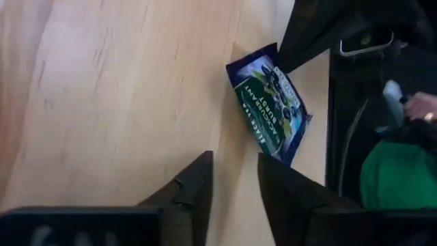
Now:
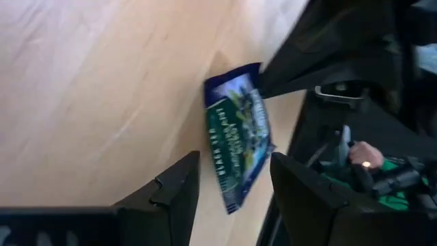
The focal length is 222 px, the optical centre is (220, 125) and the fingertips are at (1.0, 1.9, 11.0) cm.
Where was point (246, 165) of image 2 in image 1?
[284, 132]
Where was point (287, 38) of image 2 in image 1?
[292, 12]
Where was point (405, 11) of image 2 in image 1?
out of view
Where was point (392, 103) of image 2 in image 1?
[422, 35]
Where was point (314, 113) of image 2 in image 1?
[344, 75]
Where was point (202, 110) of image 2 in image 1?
[233, 90]
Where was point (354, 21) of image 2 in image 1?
out of view
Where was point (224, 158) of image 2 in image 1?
[261, 127]
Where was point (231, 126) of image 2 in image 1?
[260, 100]
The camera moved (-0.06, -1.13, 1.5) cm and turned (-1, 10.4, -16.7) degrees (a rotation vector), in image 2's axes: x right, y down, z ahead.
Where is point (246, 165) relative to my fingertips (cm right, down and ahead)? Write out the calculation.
Same point in image 1: (284, 132)
Lens distortion: small
With the camera's turn undone = (284, 132) rotated by (1, -10.4, 16.7) degrees = (239, 140)
Shift in y = 140 - 165 = -25 px
Pixels from centre = 140 - 125 = 15 px
Depth = (focal length * move down - pixels from centre * move ahead) / shift = (222 * (-1.13) - 15 * 1.5) / (-25) = (-250.86 - 22.5) / (-25) = -273.36 / (-25) = 10.9 cm
Right of the camera = (x - centre x) * depth / focal length = (246 - 220) * 10.9 / 222 = 1.3 cm
Down from the camera = (y - centre y) * depth / focal length = (165 - 125) * 10.9 / 222 = 2.0 cm
From the fingertips = (right, down, depth) - fingertips = (1.3, 2.0, 10.9) - (1.0, 1.9, 11.0) = (0.3, 0.1, -0.1) cm
Is that point where the fingertips would close? yes
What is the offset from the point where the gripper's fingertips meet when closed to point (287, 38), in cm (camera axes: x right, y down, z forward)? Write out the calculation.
Same point in image 1: (292, 12)
Lens distortion: small
With the camera's turn undone = (292, 12) rotated by (1, -10.4, 16.7) degrees = (279, 32)
Shift in x = 279 - 287 = -8 px, too small to triangulate
Estimated depth: about 12.7 cm
Right of the camera = (x - centre x) * depth / focal length = (287 - 220) * 12.7 / 222 = 3.8 cm
Down from the camera = (y - centre y) * depth / focal length = (38 - 125) * 12.7 / 222 = -5.0 cm
From the fingertips = (right, down, depth) - fingertips = (3.8, -5.0, 12.7) - (1.0, 1.9, 11.0) = (2.8, -6.9, 1.7) cm
Is that point where the fingertips would close? no
